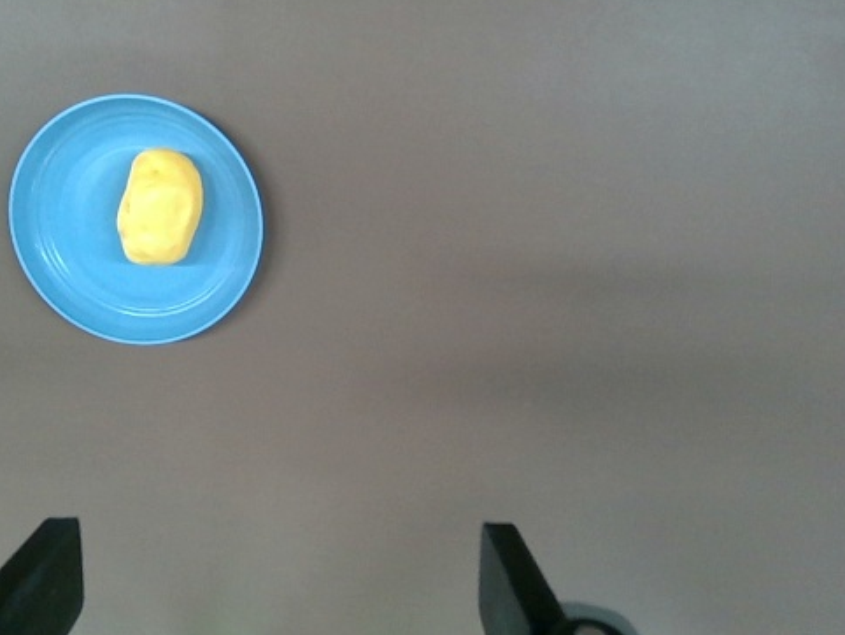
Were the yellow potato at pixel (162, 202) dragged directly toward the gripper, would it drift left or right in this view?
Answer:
right
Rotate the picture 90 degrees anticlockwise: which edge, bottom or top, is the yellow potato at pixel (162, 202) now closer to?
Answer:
bottom
